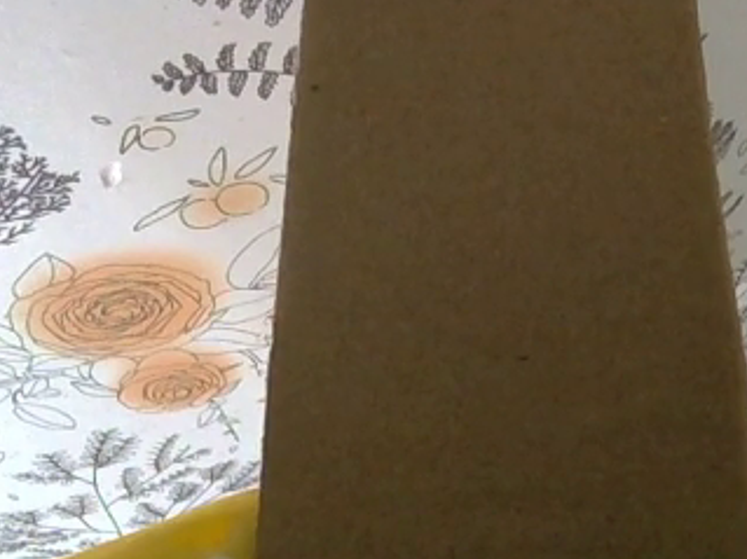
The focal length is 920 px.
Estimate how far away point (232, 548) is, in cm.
7.7
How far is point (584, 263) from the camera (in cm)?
7.8
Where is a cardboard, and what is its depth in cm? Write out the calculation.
Position in the image: (511, 490)
Opposite edges: (279, 298), (731, 298)
Apparent size = 731 − 279 = 452 px
True size ≈ 3.9 cm
Depth = focal length × true size ÷ apparent size = 920 × 3.9 ÷ 452 = 7.9 cm
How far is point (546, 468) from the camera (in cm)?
7.3
